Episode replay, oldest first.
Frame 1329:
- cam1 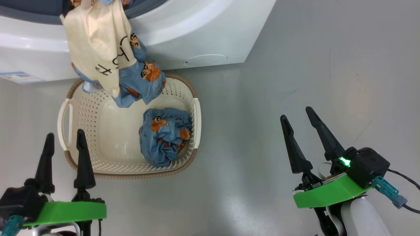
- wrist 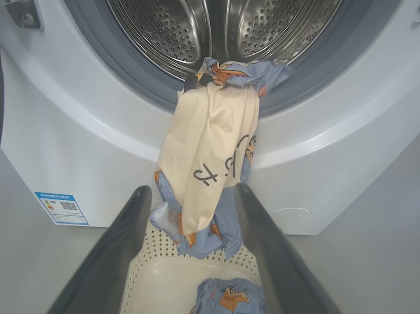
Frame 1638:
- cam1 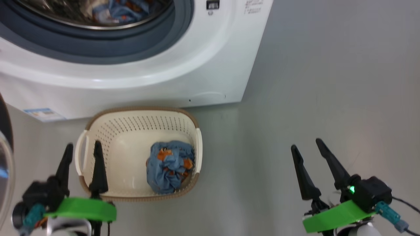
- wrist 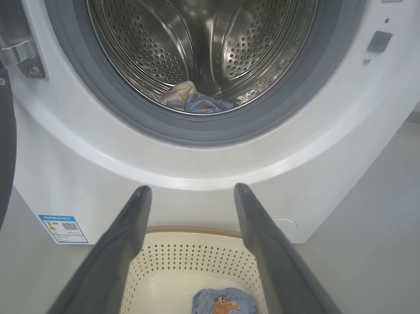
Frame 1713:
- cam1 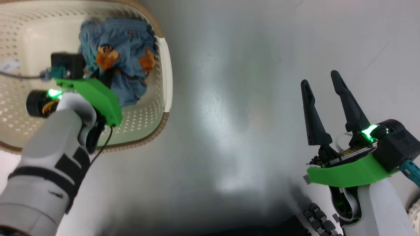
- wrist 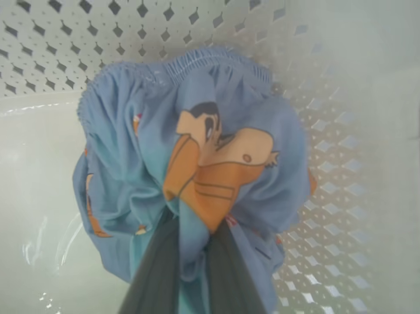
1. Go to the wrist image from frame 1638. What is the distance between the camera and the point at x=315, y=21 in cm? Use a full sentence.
From where the picture was taken, the point at x=315, y=21 is about 25.5 centimetres away.
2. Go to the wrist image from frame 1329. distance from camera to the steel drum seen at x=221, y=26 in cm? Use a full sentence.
The camera sees the steel drum seen at x=221, y=26 at a depth of 48.7 centimetres.
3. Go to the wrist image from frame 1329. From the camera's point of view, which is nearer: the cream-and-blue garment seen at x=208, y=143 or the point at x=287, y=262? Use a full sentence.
Measured from the camera, the closer of the cream-and-blue garment seen at x=208, y=143 and the point at x=287, y=262 is the point at x=287, y=262.
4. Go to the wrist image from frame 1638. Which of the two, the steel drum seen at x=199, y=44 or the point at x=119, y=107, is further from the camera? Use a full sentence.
Between the steel drum seen at x=199, y=44 and the point at x=119, y=107, the greater distance from the camera belongs to the steel drum seen at x=199, y=44.
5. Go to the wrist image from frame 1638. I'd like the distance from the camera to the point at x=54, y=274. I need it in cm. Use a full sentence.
Looking through the camera, the point at x=54, y=274 is about 41.1 centimetres away.
